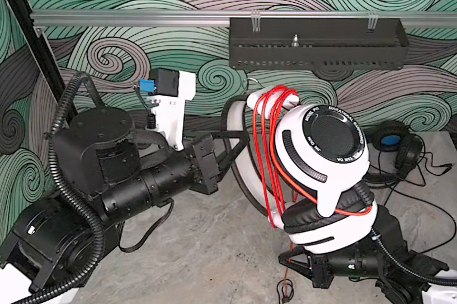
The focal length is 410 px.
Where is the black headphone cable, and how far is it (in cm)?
(448, 166), 117.3 cm
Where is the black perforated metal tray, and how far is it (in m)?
(358, 44), 0.992 m
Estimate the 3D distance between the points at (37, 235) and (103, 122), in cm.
12.1
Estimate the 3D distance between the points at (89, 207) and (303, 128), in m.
0.213
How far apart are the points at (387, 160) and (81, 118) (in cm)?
97.1
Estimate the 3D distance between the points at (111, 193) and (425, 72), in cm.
99.0
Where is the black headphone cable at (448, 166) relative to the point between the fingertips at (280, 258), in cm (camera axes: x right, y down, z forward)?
51.0, -17.7, 40.9
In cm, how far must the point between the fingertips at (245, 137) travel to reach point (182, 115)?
10.4
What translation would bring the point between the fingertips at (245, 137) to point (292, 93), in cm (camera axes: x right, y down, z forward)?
5.3, -3.9, -9.8
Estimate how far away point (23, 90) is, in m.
0.993
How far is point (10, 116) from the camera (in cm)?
93.8
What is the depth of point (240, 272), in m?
0.955
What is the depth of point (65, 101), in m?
0.373
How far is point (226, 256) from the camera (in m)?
0.982
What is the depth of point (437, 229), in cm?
104.2
